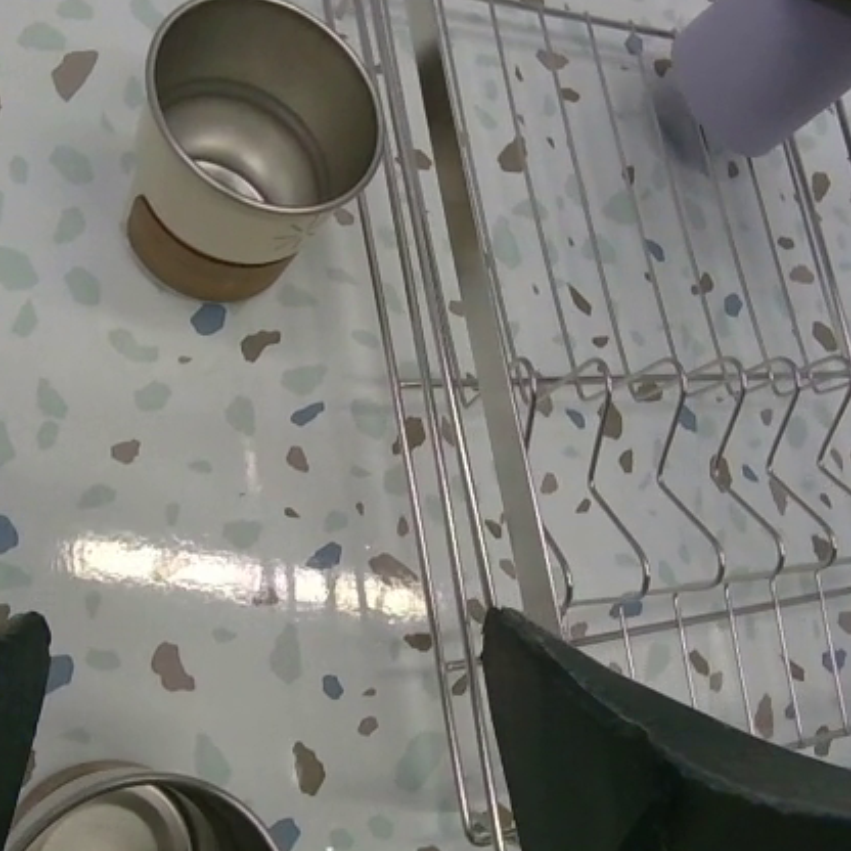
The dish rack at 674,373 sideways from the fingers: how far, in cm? 19.4 centimetres to the right
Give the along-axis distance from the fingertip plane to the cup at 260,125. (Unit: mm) roughly 226 millimetres
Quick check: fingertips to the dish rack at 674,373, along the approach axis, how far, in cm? roughly 23.1 centimetres
